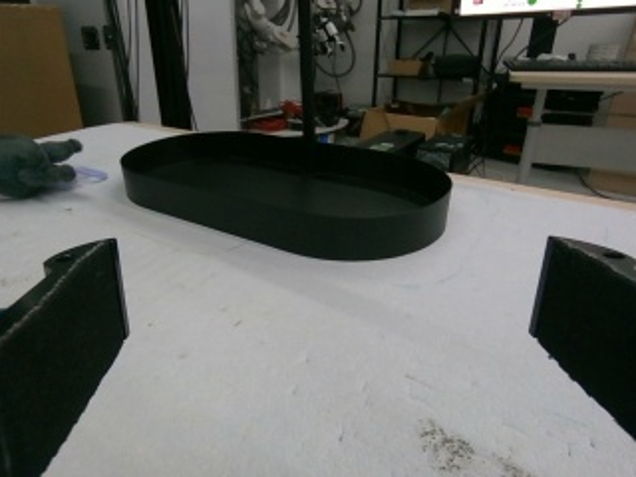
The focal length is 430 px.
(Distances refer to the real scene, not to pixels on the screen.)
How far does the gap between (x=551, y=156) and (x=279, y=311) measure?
71.50 inches

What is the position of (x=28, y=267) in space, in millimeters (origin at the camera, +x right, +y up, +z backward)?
(-184, -18, -259)

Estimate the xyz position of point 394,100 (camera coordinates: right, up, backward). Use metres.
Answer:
(0.518, 0.948, -3.012)

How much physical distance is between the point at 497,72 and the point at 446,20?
1.626ft

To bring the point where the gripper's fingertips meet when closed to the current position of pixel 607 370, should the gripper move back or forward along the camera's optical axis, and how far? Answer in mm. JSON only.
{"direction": "back", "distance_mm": 30}

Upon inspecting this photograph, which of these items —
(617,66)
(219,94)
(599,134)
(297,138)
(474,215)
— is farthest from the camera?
(219,94)

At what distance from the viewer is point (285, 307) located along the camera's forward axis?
0.227m

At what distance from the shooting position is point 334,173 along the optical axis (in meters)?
0.413

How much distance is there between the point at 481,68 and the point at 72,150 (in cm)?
291.2

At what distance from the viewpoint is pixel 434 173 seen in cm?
34.7

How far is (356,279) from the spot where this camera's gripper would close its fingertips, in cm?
14.3

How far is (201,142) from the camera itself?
455mm

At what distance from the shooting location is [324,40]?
10.428ft

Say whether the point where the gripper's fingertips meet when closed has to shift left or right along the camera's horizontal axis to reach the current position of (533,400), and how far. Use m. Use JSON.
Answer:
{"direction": "right", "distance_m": 0.084}

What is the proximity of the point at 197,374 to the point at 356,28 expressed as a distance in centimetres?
350.4

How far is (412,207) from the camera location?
13.63 inches

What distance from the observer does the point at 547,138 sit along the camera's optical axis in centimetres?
171.7

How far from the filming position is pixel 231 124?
98.39 inches

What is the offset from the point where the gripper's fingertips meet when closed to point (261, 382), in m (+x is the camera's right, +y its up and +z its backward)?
(-0.023, -0.054, -0.066)

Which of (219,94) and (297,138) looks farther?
(219,94)

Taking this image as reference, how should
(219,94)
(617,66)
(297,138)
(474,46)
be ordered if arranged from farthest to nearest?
(474,46) > (219,94) > (617,66) > (297,138)

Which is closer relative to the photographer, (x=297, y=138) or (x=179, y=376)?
(x=179, y=376)

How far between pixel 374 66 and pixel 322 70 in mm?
518

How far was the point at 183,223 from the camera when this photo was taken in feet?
1.054

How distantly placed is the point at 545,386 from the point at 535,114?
1.693 m

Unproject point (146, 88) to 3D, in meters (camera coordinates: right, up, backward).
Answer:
(-0.615, 0.537, -1.494)

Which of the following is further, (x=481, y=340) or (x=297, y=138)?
(x=297, y=138)
